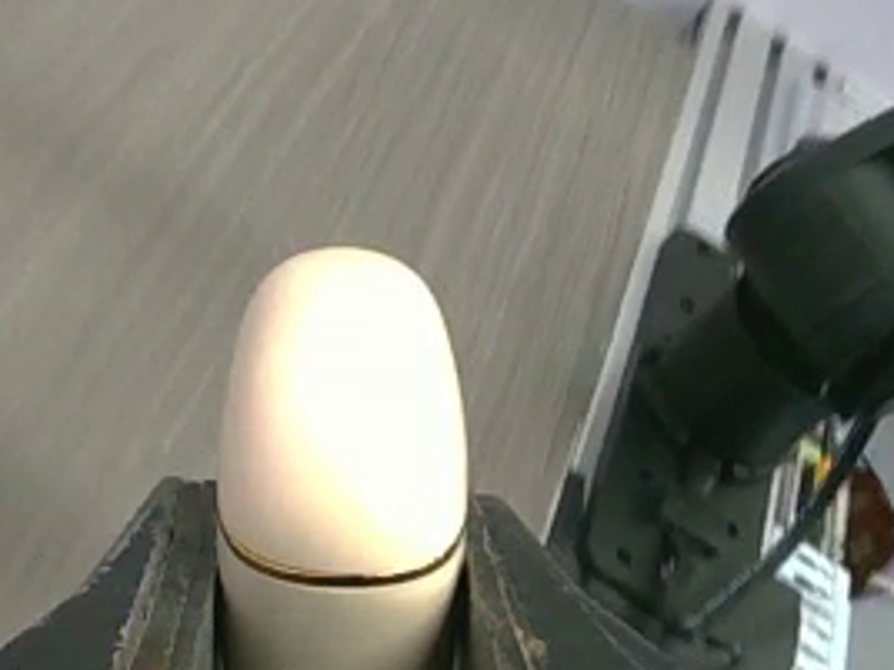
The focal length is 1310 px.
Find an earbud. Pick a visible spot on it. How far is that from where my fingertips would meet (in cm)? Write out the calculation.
Where the fingertips would meet: at (338, 514), depth ≈ 14.9 cm
Earbud: at (345, 421), depth ≈ 11.4 cm
Ahead = object depth − fingertip depth = 11.4 − 14.9 = -3.5 cm
Right of the fingertips ≈ 0.1 cm
Down from the fingertips ≈ -1.2 cm
Straight-line distance = √(ahead² + right² + down²) = √((-3.5)² + 0.1² + (-1.2)²) = 3.7 cm
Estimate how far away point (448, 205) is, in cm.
54.1
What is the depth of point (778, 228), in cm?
43.0
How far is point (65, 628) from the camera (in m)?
0.10
